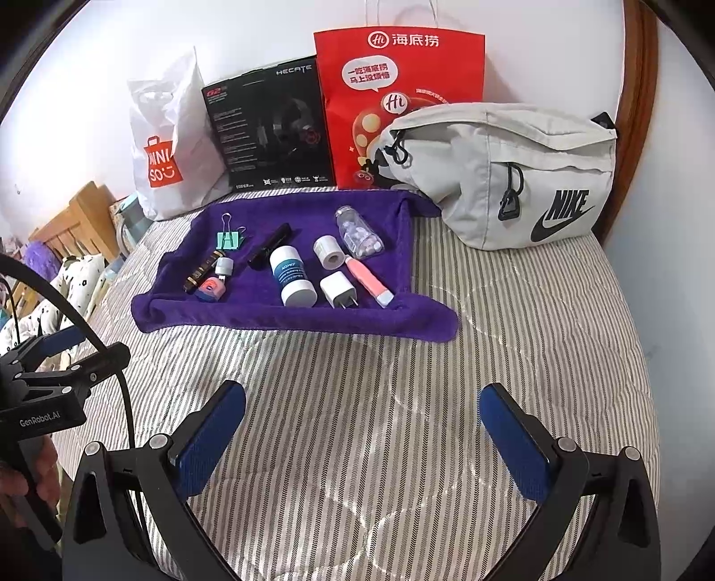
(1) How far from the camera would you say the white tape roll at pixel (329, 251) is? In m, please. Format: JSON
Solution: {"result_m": 0.307}
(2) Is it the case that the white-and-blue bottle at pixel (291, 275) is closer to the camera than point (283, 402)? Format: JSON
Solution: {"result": false}
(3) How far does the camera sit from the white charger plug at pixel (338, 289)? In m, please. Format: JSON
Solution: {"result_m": 0.275}
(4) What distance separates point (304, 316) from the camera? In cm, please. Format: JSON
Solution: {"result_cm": 25.4}
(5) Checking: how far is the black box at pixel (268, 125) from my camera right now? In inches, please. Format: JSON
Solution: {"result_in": 14.3}
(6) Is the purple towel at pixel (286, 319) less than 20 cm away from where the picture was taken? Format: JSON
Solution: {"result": false}
